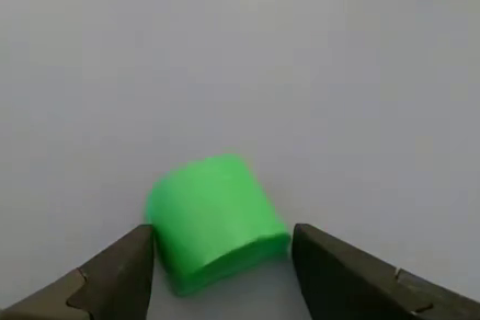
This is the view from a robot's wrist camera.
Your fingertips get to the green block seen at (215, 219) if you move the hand 0.4 centimeters to the left, 1.3 centimeters up and 1.3 centimeters back.
